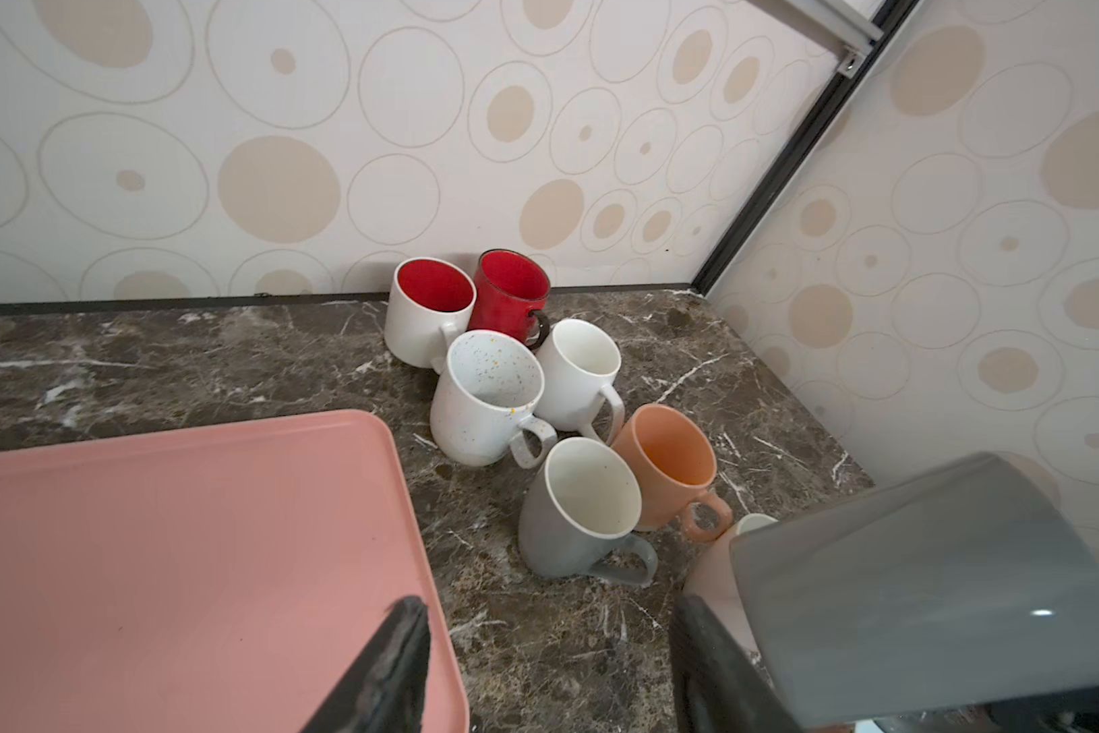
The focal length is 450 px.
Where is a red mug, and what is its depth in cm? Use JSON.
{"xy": [503, 300], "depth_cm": 49.1}
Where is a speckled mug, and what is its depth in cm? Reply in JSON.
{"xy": [490, 382], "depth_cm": 46.3}
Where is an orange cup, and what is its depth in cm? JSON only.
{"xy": [661, 443], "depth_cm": 46.7}
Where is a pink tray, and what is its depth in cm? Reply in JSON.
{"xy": [153, 587], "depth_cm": 28.4}
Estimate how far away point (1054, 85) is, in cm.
54.8
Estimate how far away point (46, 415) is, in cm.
32.6
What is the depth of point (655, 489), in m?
0.399
